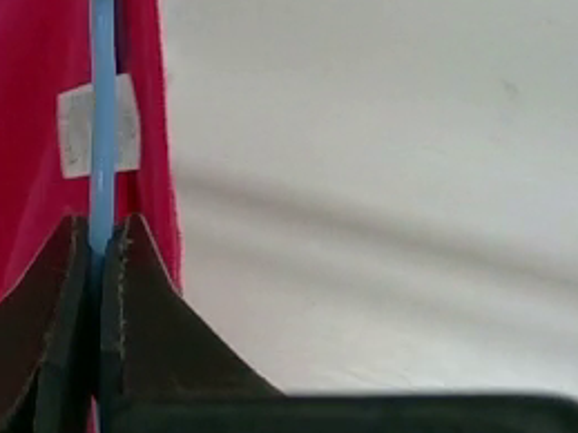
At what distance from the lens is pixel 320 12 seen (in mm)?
789

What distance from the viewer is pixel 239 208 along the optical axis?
27.57 inches

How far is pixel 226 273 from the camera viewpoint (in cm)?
67.6

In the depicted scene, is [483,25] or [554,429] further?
[483,25]

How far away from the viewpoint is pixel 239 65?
763 millimetres

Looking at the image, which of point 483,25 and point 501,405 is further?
point 483,25

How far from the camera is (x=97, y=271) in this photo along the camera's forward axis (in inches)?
4.53

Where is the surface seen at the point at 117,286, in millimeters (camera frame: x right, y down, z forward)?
(-21, 8, 106)

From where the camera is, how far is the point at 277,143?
0.727 meters

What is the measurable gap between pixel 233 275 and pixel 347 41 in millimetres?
239

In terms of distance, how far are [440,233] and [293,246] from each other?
0.110 meters

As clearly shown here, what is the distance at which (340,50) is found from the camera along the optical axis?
77.1 cm

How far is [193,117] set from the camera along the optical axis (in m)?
0.738

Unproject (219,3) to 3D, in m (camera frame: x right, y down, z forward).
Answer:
(-0.063, -0.195, 0.794)

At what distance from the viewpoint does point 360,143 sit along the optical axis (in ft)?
2.388

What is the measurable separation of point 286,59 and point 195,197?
0.154 metres

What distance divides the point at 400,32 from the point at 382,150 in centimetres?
12.2

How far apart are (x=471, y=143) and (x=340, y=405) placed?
710mm

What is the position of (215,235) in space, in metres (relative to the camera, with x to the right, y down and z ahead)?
(-0.058, 0.014, 0.689)
